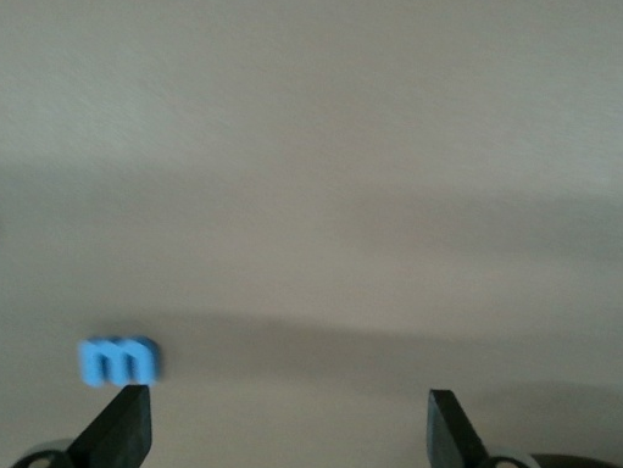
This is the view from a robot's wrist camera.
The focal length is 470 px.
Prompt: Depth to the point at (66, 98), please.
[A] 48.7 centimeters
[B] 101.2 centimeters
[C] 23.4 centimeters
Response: [C]

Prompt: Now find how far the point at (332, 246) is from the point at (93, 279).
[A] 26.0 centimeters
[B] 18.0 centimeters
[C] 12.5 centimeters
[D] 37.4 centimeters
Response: [C]

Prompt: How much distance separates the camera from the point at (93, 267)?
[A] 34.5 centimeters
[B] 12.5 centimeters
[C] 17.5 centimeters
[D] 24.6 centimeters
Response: [D]

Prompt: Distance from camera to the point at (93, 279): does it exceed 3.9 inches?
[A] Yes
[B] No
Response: [A]

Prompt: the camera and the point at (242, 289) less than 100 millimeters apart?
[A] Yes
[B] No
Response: [B]

